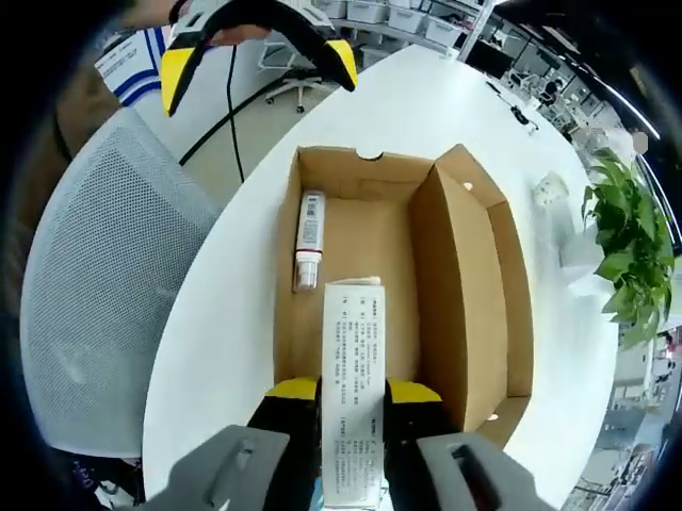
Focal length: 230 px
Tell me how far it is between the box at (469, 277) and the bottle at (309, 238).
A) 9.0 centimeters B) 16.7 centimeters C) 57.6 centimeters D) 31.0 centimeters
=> B)
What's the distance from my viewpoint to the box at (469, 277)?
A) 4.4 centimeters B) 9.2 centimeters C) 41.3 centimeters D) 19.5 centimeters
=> D)
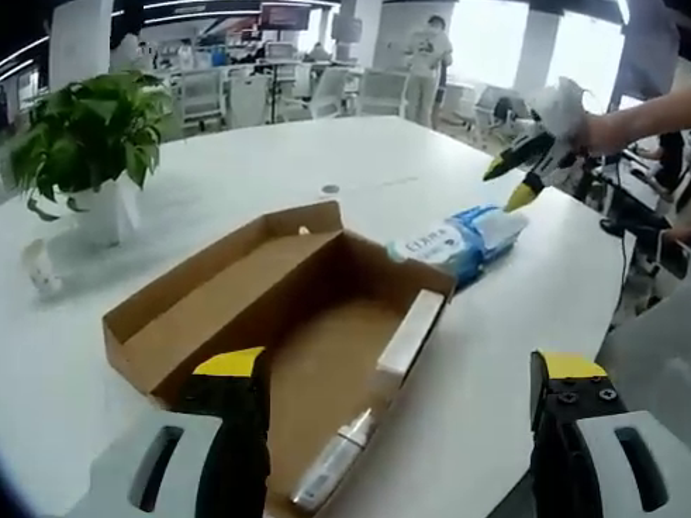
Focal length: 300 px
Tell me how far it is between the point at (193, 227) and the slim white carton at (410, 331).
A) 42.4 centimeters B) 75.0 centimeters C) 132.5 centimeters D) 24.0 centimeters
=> A)
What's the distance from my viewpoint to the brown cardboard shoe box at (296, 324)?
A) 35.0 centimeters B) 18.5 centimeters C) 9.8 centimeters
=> A)
